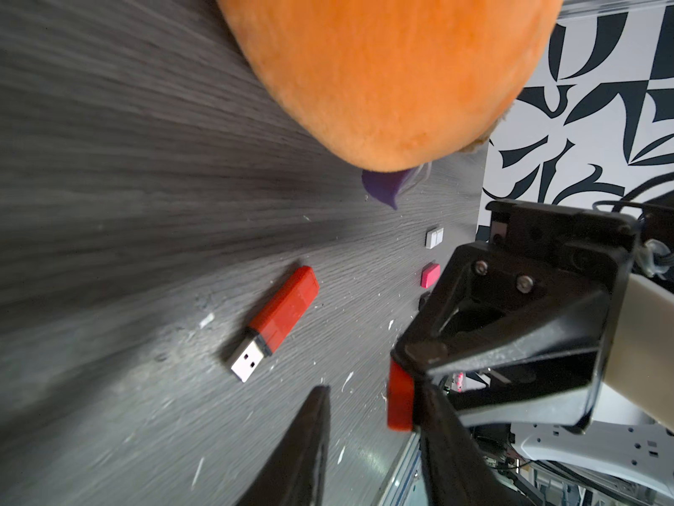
Input: What's the distance from my viewpoint to the spot at x=530, y=458? (Unit: centimeters)
Output: 41.6 cm
Input: Tell me if the spot at x=395, y=109 is nearer to the camera than 18 cm. (Y/N)
Output: Y
Input: How far is the spot at x=502, y=268 from where the picture was taken? (Unit: centimeters)
Output: 11.6 cm
Input: Give me the range from the camera to the spot at x=64, y=332. (Unit: centimeters)
Output: 7.8 cm
Input: Which of the spot at x=89, y=144 and the spot at x=541, y=148 is at the front, depth-wise?
Output: the spot at x=89, y=144
Input: Measure how far the spot at x=541, y=148 and the spot at x=502, y=268 are from each other. (Unit: centimeters)
Output: 72.3 cm
